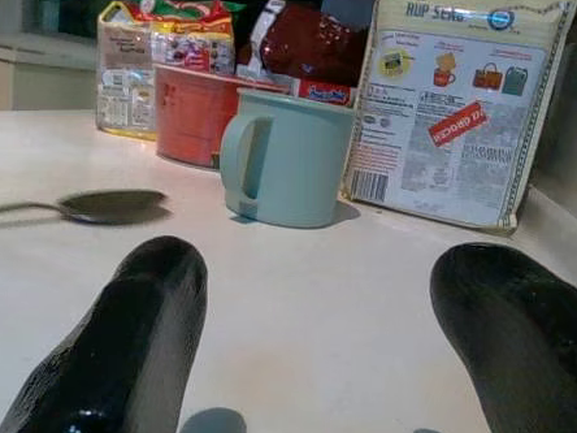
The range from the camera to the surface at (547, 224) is 42 cm.
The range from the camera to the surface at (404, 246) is 35 cm.
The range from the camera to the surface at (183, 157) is 48 cm.
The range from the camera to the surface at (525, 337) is 7 cm.
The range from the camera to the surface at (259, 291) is 23 cm.
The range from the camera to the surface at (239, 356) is 17 cm.
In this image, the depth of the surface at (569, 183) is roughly 42 cm.
